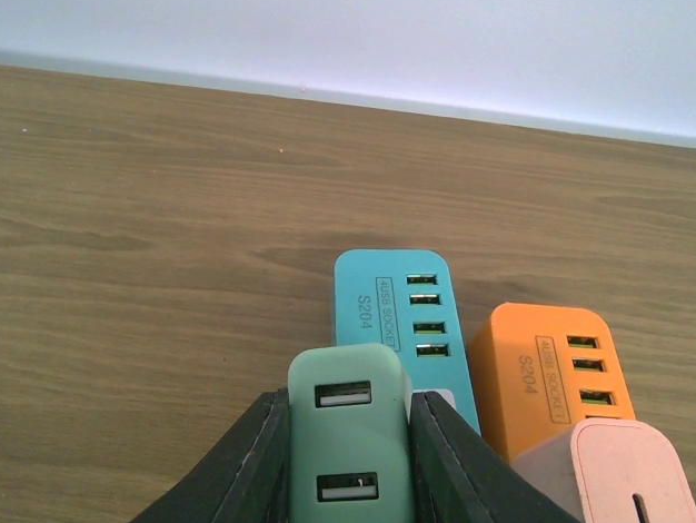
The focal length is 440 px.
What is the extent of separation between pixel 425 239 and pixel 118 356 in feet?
0.510

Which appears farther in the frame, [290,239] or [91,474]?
[290,239]

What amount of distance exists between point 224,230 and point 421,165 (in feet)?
0.402

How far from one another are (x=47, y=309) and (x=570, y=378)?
0.221 m

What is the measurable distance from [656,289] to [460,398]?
14.4 centimetres

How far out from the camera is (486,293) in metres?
0.216

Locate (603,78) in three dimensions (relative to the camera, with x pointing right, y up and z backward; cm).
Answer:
(17.1, 12.3, -29.1)

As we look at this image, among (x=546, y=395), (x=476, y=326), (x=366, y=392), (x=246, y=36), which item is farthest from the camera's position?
(x=246, y=36)

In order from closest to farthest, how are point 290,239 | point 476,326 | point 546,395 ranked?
point 546,395 → point 476,326 → point 290,239

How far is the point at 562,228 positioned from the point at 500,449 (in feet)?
0.468

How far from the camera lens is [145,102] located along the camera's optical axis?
0.277 metres

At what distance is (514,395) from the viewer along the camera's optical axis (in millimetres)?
155

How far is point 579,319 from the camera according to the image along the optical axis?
17.5cm

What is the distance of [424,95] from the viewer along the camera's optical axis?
12.18 inches

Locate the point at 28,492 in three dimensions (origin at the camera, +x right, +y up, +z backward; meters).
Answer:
(-0.114, -0.083, -0.154)

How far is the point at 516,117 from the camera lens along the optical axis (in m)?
0.308

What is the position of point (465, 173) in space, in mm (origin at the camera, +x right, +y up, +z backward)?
(70, 53, -262)

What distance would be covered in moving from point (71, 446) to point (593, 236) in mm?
268

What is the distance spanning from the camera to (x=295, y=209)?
236 mm

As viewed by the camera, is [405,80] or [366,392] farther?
[405,80]

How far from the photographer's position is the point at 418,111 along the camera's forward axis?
303 millimetres

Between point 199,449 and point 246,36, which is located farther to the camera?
point 246,36

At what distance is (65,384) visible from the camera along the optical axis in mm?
176
